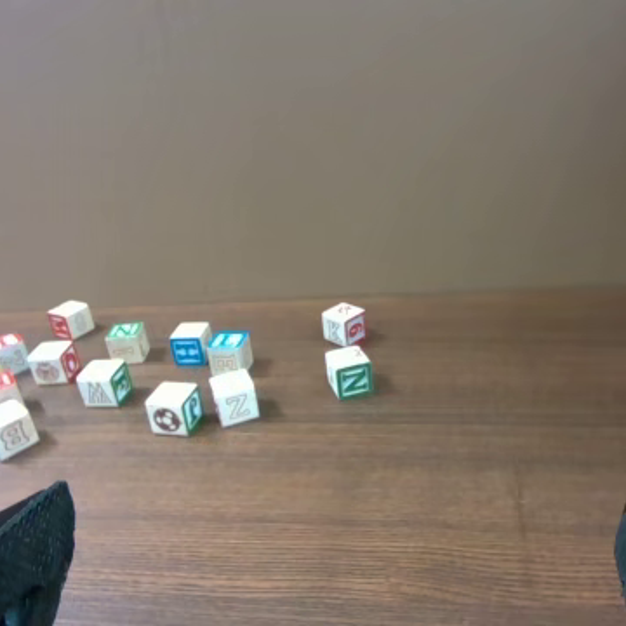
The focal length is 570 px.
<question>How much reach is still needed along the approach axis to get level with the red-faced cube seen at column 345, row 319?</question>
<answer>40.1 cm</answer>
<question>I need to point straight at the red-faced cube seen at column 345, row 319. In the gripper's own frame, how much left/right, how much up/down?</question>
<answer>left 0.4 cm, down 15.2 cm</answer>
